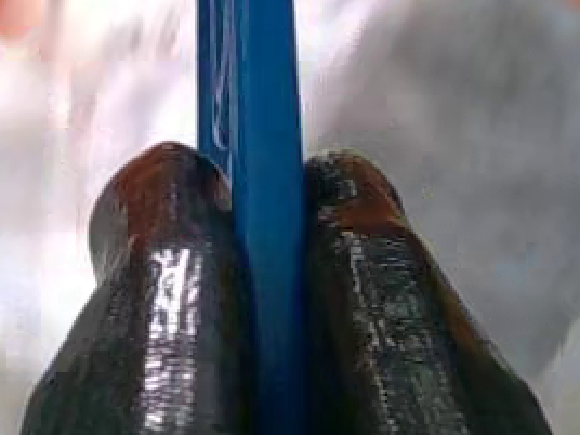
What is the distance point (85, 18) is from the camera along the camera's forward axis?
103.4cm

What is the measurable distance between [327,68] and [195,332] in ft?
3.009

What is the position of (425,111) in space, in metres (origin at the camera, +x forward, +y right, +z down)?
(0.932, 0.138, -0.112)

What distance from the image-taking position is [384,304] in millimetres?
69

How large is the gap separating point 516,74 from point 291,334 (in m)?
0.913

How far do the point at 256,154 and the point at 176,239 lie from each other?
0.042 ft

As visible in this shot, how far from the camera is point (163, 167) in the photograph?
8.7 cm

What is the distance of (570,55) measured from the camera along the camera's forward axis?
0.948 metres

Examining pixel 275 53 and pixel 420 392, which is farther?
pixel 275 53

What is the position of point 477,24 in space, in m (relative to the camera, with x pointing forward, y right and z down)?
(0.973, 0.201, -0.211)

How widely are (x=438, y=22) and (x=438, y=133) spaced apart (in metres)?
0.141

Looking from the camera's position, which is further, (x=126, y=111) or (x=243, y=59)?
(x=126, y=111)

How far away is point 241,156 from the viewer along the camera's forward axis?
82mm

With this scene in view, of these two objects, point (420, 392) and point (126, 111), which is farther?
point (126, 111)

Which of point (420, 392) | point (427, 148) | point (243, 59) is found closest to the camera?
point (420, 392)

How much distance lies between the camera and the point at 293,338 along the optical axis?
7.5 centimetres

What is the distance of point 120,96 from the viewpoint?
38.50 inches

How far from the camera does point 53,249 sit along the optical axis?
908 mm

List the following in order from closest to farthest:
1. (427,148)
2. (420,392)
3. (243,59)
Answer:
1. (420,392)
2. (243,59)
3. (427,148)

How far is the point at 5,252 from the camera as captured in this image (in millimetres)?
913

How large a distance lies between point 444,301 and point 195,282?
0.78 inches

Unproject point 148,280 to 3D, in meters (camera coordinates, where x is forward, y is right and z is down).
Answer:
(0.069, -0.011, 0.005)

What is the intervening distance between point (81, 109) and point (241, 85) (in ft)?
3.050
